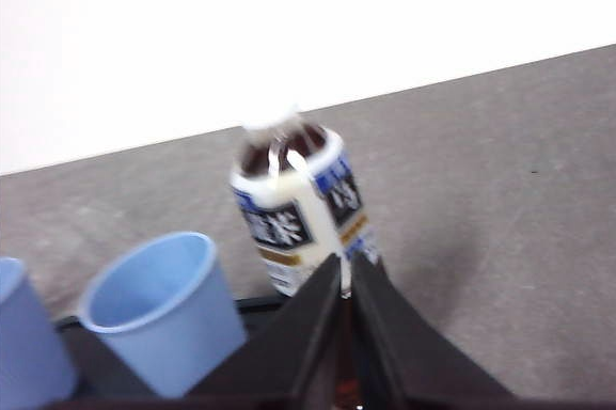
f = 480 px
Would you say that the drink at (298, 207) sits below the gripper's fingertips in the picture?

no

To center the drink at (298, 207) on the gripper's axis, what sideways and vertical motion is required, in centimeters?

2.2 centimeters left, 3.4 centimeters down

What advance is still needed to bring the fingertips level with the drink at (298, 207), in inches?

roughly 3.9 inches

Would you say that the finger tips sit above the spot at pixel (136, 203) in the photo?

no

